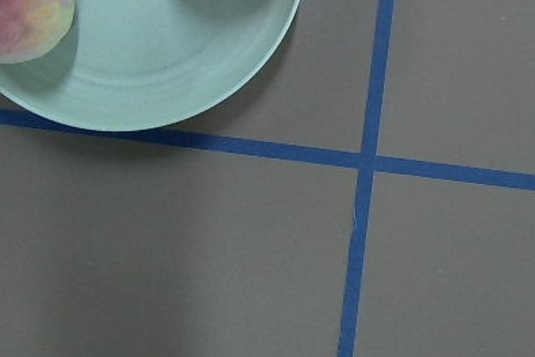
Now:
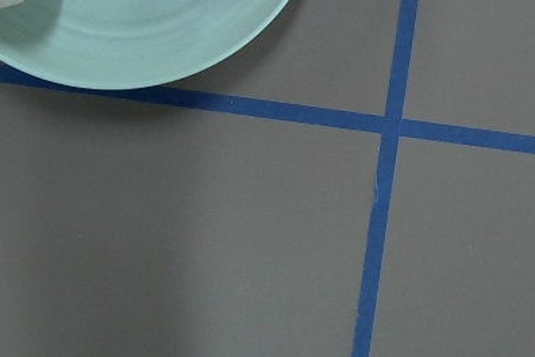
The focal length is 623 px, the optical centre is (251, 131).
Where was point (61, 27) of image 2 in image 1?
[74, 78]
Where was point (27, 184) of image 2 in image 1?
[42, 217]
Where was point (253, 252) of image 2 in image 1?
[245, 276]
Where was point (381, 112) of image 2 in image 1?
[358, 150]
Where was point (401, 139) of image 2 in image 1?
[376, 174]
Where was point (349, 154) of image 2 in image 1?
[329, 187]
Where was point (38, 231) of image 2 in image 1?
[51, 259]
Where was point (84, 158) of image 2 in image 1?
[93, 193]
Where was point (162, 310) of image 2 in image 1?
[163, 330]
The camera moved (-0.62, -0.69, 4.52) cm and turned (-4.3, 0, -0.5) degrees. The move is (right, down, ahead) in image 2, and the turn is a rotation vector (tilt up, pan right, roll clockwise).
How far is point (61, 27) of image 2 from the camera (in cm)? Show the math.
Same point in image 1: (74, 78)
Lens distortion: small
With the camera's turn undone = (74, 78) rotated by (4.3, 0, 0.5) degrees = (73, 29)
Disparity in x = 73 - 61 = 12 px
Pixels from centre = 73 - 251 = -178 px
Depth = (focal length × move right - pixels from centre × move ahead) / disparity = (623 × (-0.62) - (-178) × 4.52) / 12 = (-386.26 - (-804.56)) / 12 = 418.3 / 12 = 34.9 cm
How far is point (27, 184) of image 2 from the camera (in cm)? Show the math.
Same point in image 1: (42, 217)
Lens distortion: small
With the camera's turn undone = (42, 217) rotated by (4.3, 0, 0.5) degrees = (43, 168)
Disparity in x = 43 - 27 = 16 px
Pixels from centre = 43 - 251 = -208 px
Depth = (focal length × move right - pixels from centre × move ahead) / disparity = (623 × (-0.62) - (-208) × 4.52) / 16 = (-386.26 - (-940.16)) / 16 = 553.9 / 16 = 34.6 cm
